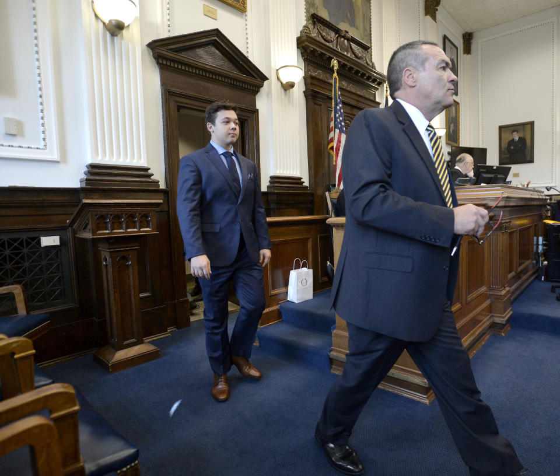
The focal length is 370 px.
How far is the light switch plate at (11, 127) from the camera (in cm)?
259.4
